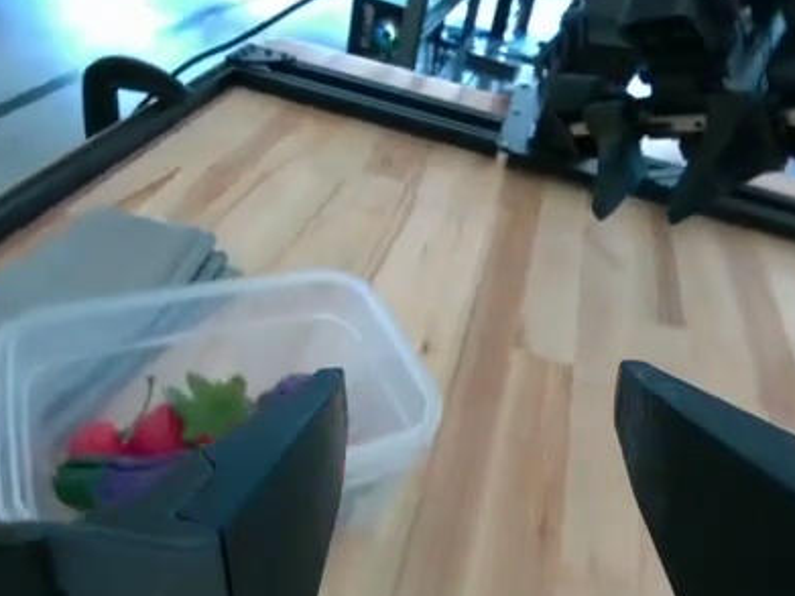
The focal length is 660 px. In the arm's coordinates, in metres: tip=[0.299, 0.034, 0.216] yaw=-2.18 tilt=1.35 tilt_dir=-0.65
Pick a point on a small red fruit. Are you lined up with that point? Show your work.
Small red fruit: pixel (96, 438)
Spot straight below the gripper: below the image
Error right in the image ≈ -0.132 m
Error up in the image ≈ 0.143 m
Image right, in the arm's axes = (cos(yaw), sin(yaw)) = (cos(-2.18), sin(-2.18)) = (-0.572, -0.820)
Image up, in the arm's axes = (-sin(yaw), cos(yaw)) = (0.820, -0.572)
Move = error right · image right + error up · image up = -0.132 · (-0.572, -0.820) + 0.143 · (0.820, -0.572) = (0.193, 0.026) m
Goal = tip + move = (0.299, 0.034) + (0.193, 0.026) = (0.492, 0.060) m
Distance to move = √(0.193² + 0.026²) = 0.195 m
Lined up (within 0.02 m)? 0.195 ≥ 0.02, so no
